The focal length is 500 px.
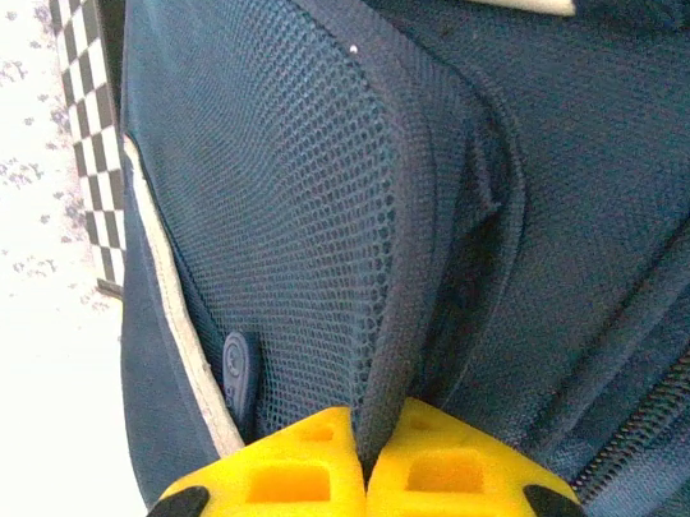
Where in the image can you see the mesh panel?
(293, 189)

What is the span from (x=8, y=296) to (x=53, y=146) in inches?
7.40

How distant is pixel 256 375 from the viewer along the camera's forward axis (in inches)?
4.65

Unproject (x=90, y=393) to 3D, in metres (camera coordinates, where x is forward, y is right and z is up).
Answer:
(0.680, -0.341, -0.181)

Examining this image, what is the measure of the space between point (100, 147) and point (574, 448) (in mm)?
526

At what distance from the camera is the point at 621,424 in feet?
0.299

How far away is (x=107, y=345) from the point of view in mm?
684

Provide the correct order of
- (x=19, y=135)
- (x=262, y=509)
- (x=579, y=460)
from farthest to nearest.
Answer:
(x=19, y=135)
(x=579, y=460)
(x=262, y=509)

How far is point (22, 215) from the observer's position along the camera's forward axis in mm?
598

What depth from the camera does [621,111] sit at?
0.076 metres

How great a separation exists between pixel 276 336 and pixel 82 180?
1.848 ft

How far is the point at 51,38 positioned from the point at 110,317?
1.161 feet

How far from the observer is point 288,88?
89 millimetres

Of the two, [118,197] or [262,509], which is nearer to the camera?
[262,509]

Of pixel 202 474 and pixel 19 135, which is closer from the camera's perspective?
pixel 202 474

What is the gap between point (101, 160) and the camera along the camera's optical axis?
0.512 meters

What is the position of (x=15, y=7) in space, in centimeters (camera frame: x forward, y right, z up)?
(56.4, -37.4, 28.7)

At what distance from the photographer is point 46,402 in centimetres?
64.7
